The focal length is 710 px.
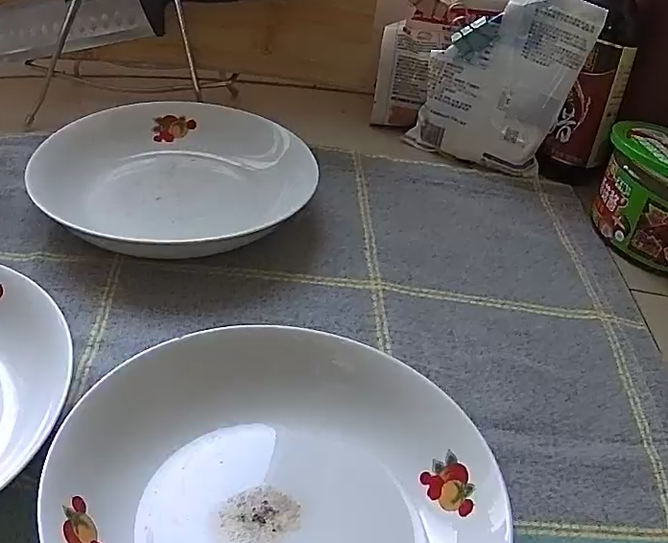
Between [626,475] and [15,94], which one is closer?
[626,475]

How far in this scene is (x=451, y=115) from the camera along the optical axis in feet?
1.758

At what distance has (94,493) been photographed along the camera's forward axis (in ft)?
0.830

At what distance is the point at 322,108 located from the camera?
0.595 m

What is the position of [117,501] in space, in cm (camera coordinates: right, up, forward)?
(-8.4, -8.8, 25.9)

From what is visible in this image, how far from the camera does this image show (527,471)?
0.317 metres

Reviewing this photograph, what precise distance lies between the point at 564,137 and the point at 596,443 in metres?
0.281

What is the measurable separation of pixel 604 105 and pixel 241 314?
335 millimetres

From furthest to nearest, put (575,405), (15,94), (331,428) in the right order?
(15,94), (575,405), (331,428)

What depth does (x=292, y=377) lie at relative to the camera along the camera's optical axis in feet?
1.031

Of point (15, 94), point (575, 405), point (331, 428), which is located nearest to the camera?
point (331, 428)

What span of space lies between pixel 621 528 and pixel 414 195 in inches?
10.73

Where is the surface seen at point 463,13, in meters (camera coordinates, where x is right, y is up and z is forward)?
(0.108, 0.213, 0.554)

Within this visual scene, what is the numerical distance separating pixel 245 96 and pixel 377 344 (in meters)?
0.310

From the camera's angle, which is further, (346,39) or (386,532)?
(346,39)

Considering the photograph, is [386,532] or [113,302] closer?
[386,532]

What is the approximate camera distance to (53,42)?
49.6 cm

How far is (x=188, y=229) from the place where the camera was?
0.419 metres

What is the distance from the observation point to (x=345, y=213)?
466mm

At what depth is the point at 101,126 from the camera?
1.537 ft

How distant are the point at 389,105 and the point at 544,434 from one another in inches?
12.70

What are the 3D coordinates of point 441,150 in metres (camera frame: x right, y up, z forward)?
(0.084, 0.097, 0.554)

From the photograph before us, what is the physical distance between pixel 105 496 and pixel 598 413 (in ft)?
0.826
